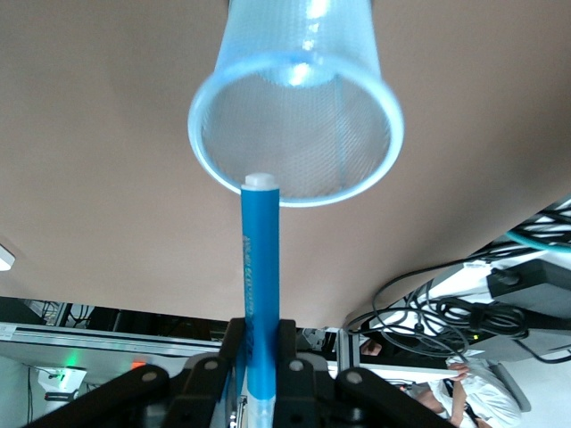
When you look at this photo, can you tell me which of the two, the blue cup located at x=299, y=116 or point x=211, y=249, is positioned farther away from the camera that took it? Between the blue cup located at x=299, y=116 and point x=211, y=249, the more distant from the lens is point x=211, y=249.
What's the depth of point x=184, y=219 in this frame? From the viewpoint of this photo, point x=184, y=219 is 0.389 m away.
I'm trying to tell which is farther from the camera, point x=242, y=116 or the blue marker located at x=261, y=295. Of point x=242, y=116 and the blue marker located at x=261, y=295, the one farther from the camera is point x=242, y=116.
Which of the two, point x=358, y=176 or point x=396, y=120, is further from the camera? For point x=358, y=176 versus point x=396, y=120, the deeper object is point x=358, y=176.
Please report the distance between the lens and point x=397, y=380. The z-distance from the camera to point x=397, y=380 is 1.568 m.
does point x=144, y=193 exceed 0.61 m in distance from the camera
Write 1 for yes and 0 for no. 0
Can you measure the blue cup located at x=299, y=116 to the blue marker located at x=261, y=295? The direct distance between the blue cup located at x=299, y=116 and the blue marker located at x=261, y=295 works out to 0.120 m.
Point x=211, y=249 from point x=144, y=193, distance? Point x=144, y=193 lies at a distance from point x=211, y=249 of about 0.132 m.
